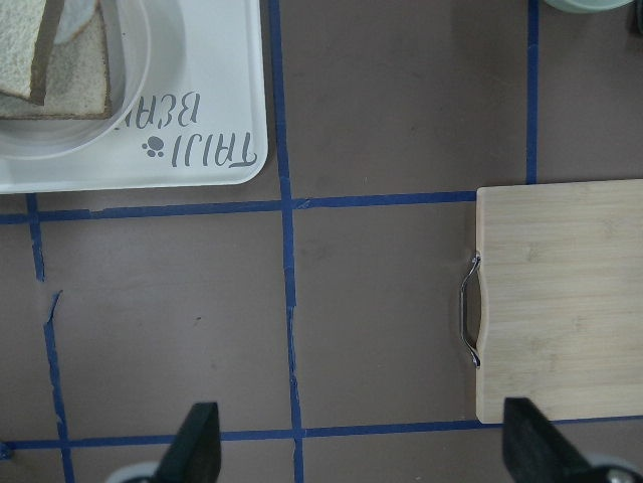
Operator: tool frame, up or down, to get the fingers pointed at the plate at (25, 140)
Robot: In the gripper's own frame, the vertical direction toward the plate at (25, 140) is up.
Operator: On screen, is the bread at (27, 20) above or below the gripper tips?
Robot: In the frame, the bread at (27, 20) is above the gripper tips.
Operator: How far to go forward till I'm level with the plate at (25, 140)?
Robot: Still 29.2 centimeters.
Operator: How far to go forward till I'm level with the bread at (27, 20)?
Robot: Still 23.1 centimeters.
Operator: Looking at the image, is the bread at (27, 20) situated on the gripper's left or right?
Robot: Left, that's it.
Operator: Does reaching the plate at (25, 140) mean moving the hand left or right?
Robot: Left, as far as I can tell.
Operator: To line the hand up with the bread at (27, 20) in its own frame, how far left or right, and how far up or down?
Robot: You'd move 25.1 centimeters to the left and 21.5 centimeters up.
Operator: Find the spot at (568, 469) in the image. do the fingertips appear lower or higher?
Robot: The fingertips are higher in the image.
